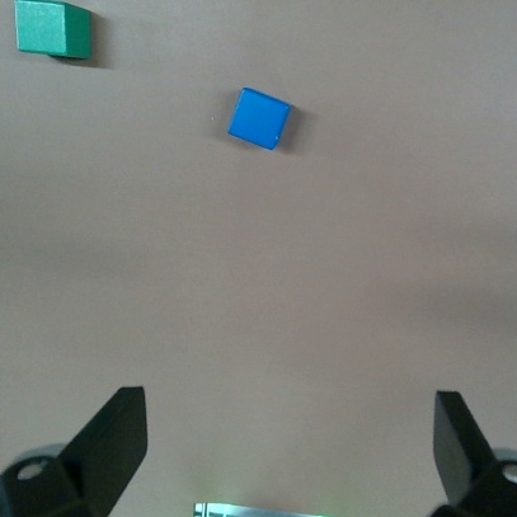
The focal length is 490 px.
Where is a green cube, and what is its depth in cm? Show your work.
Location: (52, 27)
Edges: (50, 55), (55, 0)
Size in pixels = √((55 - 50)² + (55 - 0)²) = 55 px
Actual size ≈ 5.3 cm
Distance from the camera = focal length · actual size / size in pixels = 490 · 5.3 / 55 = 47.2 cm
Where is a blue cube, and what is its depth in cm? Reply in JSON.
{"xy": [259, 121], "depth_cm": 50.4}
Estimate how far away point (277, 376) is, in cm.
62.7
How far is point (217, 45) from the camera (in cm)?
52.9
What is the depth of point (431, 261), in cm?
58.8
